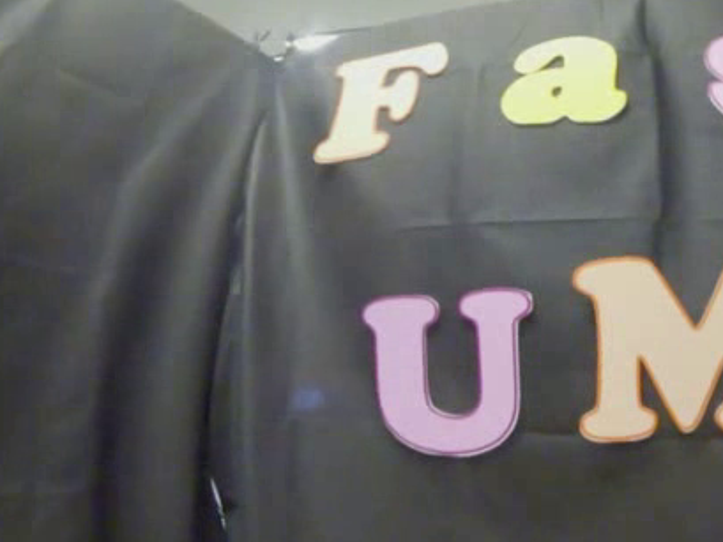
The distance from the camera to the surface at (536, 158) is 1076 mm.
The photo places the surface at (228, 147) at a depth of 1428 mm.
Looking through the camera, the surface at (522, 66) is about 1185 mm away.
